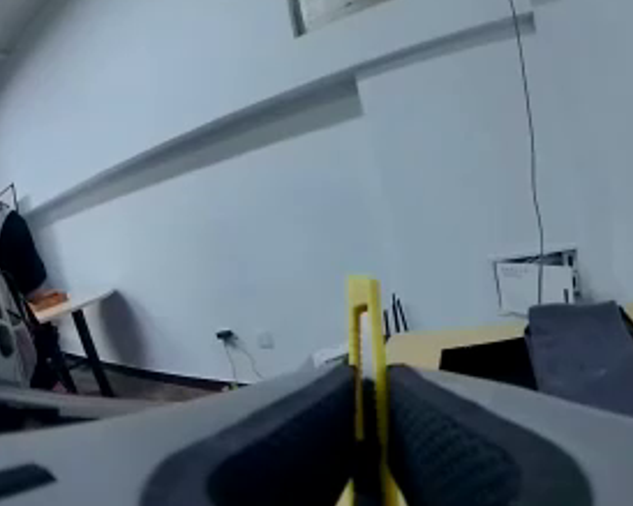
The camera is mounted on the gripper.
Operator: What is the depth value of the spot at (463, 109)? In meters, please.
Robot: approximately 1.021 m
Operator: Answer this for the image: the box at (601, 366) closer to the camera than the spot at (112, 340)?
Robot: yes
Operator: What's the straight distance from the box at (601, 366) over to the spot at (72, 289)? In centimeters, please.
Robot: approximately 362.9 cm
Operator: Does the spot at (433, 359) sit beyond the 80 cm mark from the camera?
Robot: no
